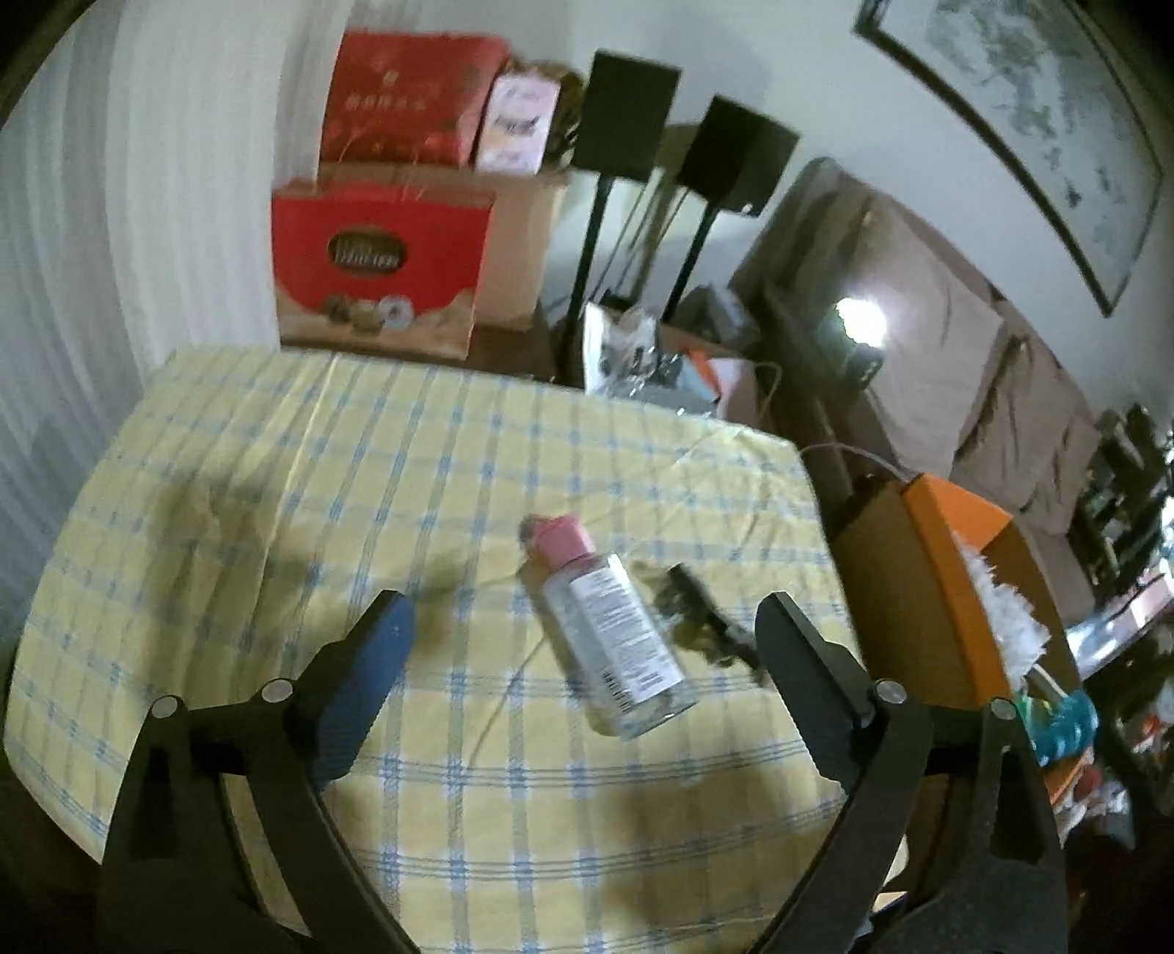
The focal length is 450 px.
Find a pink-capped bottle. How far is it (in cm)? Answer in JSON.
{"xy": [637, 687], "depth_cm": 19.0}
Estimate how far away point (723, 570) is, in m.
0.287
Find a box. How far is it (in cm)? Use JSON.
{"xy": [527, 203], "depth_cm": 56.3}
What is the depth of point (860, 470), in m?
0.501
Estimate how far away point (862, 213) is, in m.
0.701
